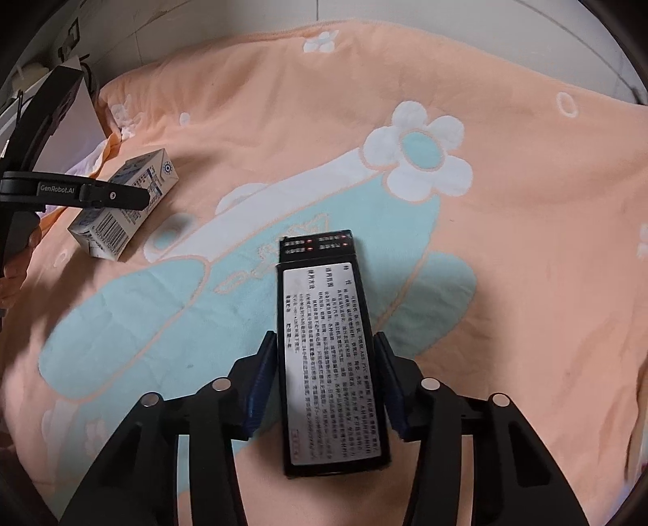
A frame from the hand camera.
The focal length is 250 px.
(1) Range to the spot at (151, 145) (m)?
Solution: around 0.278 m
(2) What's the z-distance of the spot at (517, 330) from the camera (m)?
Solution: around 0.124 m
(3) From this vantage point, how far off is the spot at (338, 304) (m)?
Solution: around 0.118 m
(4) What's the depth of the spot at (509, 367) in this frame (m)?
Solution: around 0.113 m
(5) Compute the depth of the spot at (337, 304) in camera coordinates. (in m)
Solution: around 0.118 m
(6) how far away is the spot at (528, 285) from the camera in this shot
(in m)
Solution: around 0.138 m
